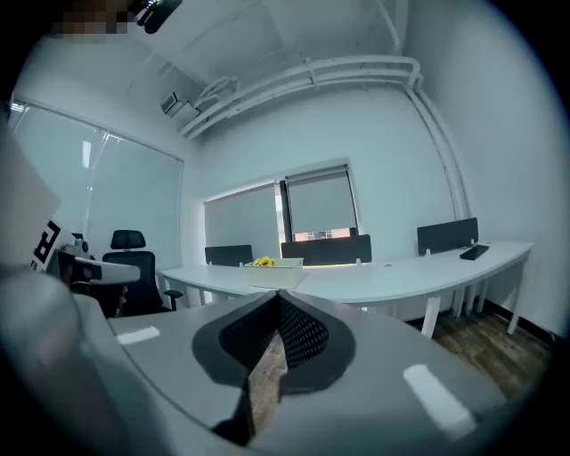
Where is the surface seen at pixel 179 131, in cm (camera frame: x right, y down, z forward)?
(-168.2, -153.4, 161.5)

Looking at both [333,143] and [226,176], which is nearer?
[333,143]

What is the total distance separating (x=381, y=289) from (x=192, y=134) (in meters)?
2.872

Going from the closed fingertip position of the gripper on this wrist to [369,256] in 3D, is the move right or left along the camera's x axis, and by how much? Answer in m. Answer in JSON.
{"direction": "right", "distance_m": 0.721}

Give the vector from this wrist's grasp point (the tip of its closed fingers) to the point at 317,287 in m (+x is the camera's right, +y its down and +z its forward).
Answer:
(0.209, 0.304, 0.608)

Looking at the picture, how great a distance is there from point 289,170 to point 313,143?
1.299 feet

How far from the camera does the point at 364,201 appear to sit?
42.81 inches

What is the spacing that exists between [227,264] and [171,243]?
0.879 meters

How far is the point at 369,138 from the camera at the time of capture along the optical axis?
42.69 inches

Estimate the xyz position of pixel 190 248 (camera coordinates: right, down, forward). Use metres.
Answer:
(-1.365, 0.358, 1.757)

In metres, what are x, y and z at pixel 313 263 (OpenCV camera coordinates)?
(0.274, 0.341, 1.153)

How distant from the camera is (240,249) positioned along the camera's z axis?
1471mm

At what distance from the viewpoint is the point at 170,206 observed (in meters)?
1.569

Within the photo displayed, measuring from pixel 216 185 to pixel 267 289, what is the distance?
159.8 cm

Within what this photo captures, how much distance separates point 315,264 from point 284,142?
134.5cm

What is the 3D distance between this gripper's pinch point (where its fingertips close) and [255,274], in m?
0.772

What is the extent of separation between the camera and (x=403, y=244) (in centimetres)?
94.5

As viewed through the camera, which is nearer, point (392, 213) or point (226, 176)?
point (392, 213)

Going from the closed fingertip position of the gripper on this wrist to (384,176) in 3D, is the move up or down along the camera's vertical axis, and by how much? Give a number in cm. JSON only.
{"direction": "up", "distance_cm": 49.8}

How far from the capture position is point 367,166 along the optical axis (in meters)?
1.089

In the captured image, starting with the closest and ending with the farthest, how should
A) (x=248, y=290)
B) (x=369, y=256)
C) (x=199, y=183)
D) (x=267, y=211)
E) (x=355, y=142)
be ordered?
(x=248, y=290) → (x=369, y=256) → (x=355, y=142) → (x=267, y=211) → (x=199, y=183)

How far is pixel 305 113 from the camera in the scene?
134.3cm

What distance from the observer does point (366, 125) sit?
1.092 meters

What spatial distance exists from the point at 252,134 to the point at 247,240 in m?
1.416

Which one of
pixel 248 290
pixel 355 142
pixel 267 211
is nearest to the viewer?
pixel 248 290

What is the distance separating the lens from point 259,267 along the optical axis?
2.619 ft

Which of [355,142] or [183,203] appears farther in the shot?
[183,203]
